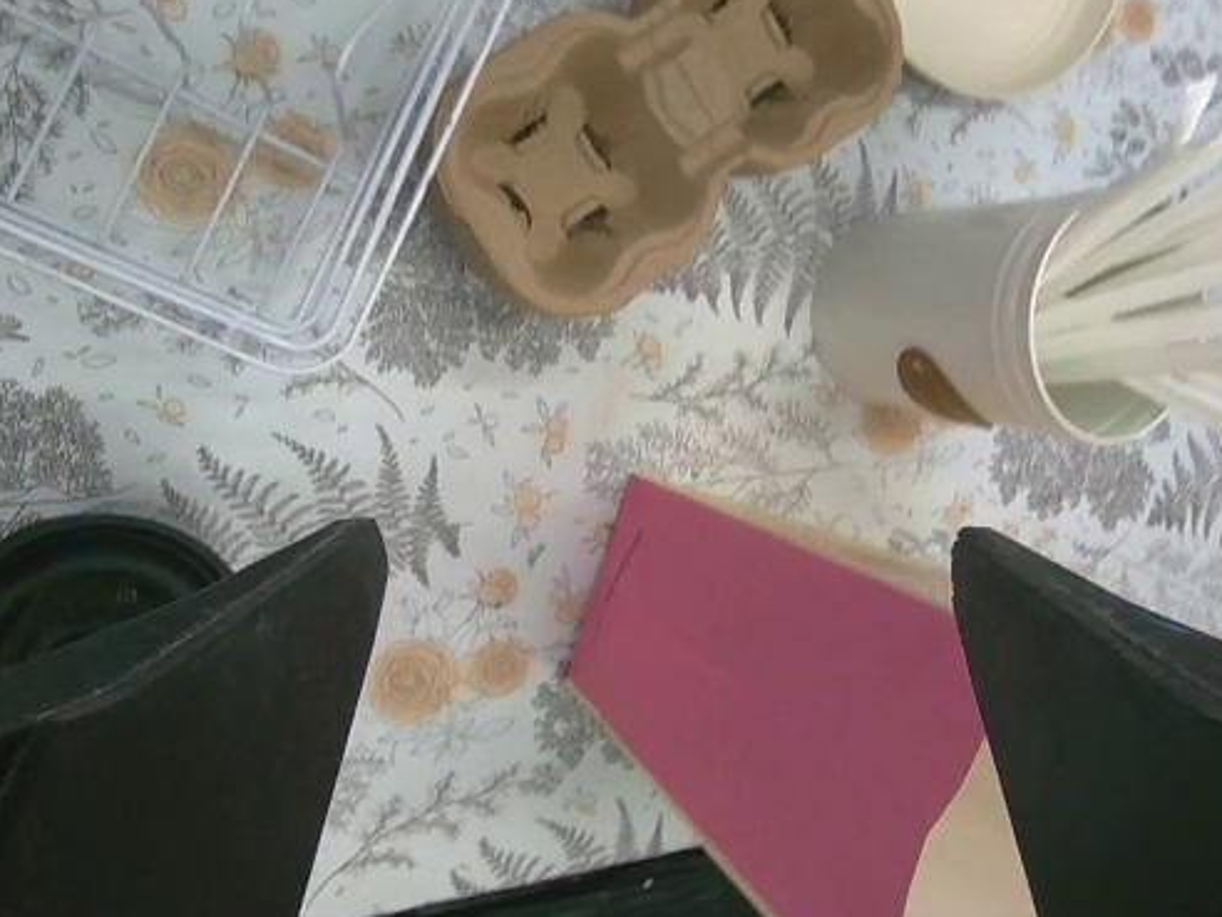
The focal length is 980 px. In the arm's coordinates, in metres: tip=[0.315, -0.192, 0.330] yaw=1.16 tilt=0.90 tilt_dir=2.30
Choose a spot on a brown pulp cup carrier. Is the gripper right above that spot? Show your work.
Brown pulp cup carrier: pixel (602, 137)
Where the gripper would land: (346, 416)
Offset right in the image ≈ 0.101 m
Offset up in the image ≈ 0.119 m
Image right, in the arm's axes = (cos(yaw), sin(yaw)) = (cos(1.16), sin(1.16)) = (0.399, 0.917)
Image up, in the arm's axes = (-sin(yaw), cos(yaw)) = (-0.917, 0.399)
Move = offset right · image right + offset up · image up = 0.101 · (0.399, 0.917) + 0.119 · (-0.917, 0.399) = (-0.069, 0.140) m
New position = tip + move = (0.315, -0.192) + (-0.069, 0.140) = (0.246, -0.052) m
Distance to move = √((-0.069)² + 0.140²) = 0.156 m
Lined up (within 0.02 m)? 0.156 ≥ 0.02, so no
